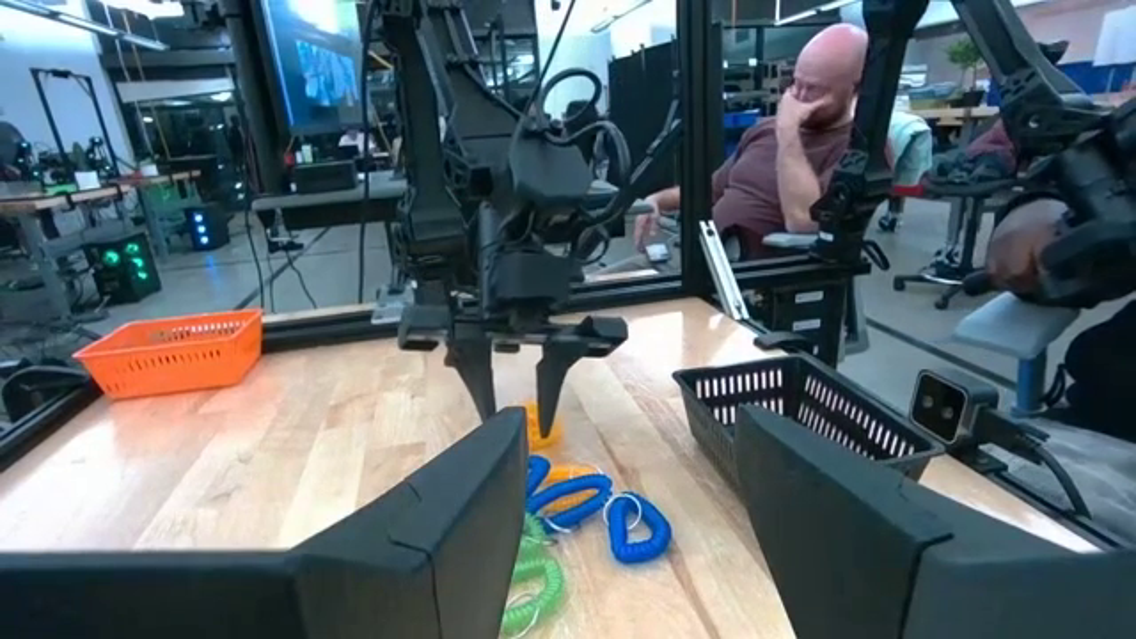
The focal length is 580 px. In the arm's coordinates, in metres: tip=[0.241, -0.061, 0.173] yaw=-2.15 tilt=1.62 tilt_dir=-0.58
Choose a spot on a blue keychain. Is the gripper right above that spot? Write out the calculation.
Blue keychain: at (632, 551)
Where the gripper would land: below the image
Gap right in the image ≈ 0.011 m
Gap up in the image ≈ 0.178 m
Image right, in the arm's axes = (cos(yaw), sin(yaw)) = (cos(-2.15), sin(-2.15)) = (-0.547, -0.837)
Image up, in the arm's axes = (-sin(yaw), cos(yaw)) = (0.837, -0.547)
Move = gap right · image right + gap up · image up = 0.011 · (-0.547, -0.837) + 0.178 · (0.837, -0.547) = (0.143, -0.107) m
Goal = tip + move = (0.241, -0.061) + (0.143, -0.107) = (0.384, -0.168) m
Length of the move = √(0.143² + (-0.107)²) = 0.179 m
Lined up (within 0.02 m)? 0.179 ≥ 0.02, so no
